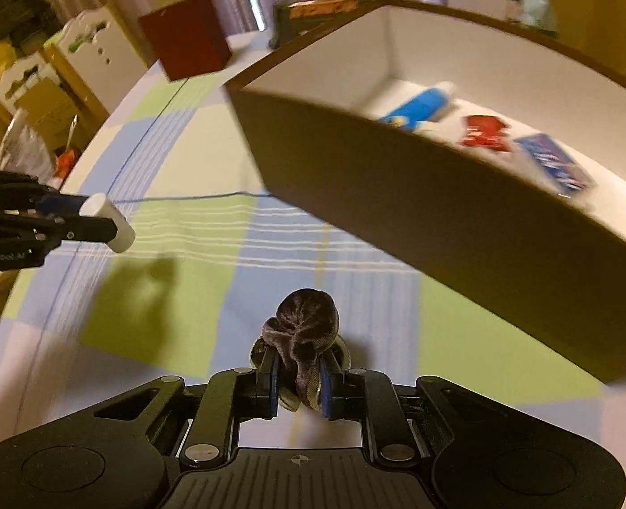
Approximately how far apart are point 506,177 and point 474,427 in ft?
0.365

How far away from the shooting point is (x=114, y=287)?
0.921 feet

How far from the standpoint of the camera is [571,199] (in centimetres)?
21.2

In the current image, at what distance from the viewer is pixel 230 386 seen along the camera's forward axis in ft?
0.265

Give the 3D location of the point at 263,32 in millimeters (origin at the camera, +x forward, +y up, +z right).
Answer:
(552, 443, -93)

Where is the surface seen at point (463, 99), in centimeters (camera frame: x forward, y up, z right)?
(34.3, 18.8, 18.1)

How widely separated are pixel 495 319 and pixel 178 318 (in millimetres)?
242

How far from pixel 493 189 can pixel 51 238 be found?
240 millimetres

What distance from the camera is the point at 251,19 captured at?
122.8 cm

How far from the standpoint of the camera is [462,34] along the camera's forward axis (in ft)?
0.899

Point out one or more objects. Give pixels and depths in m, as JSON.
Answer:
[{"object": "open brown cardboard box", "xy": [457, 218], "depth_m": 0.170}, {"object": "dark velvet scrunchie", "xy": [307, 334], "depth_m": 0.113}]

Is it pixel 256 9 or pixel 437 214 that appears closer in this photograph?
pixel 437 214

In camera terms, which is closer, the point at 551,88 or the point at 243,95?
the point at 243,95

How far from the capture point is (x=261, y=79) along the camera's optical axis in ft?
0.767

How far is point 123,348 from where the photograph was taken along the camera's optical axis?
0.799ft

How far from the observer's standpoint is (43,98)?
778 millimetres

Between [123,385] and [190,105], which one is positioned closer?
[123,385]

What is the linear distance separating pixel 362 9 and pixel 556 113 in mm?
233
